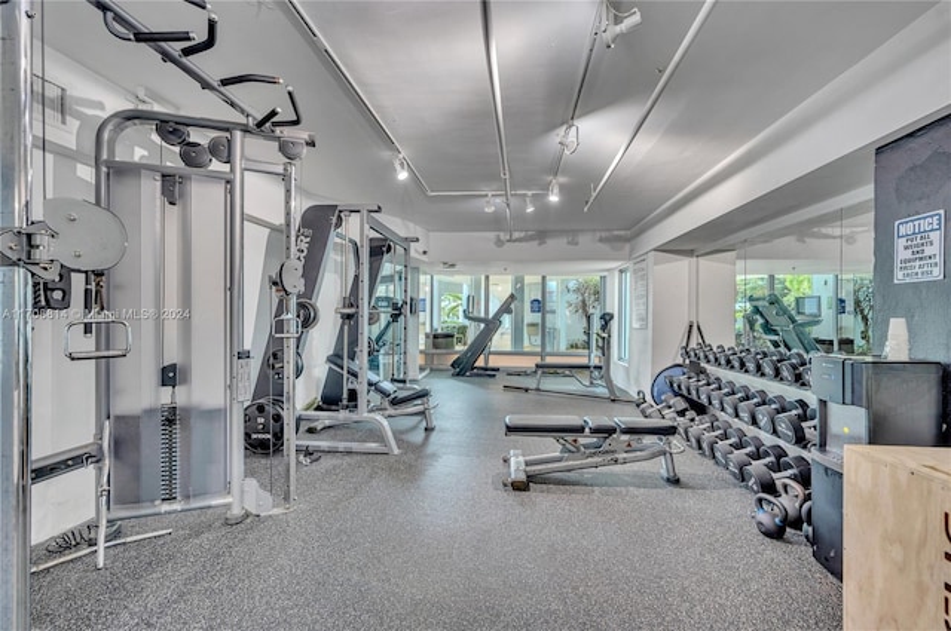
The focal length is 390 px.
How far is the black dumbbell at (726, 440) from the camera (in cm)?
325.3
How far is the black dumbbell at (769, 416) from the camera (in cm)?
302.7
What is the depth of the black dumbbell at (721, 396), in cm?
369.0
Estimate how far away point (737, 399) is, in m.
3.475
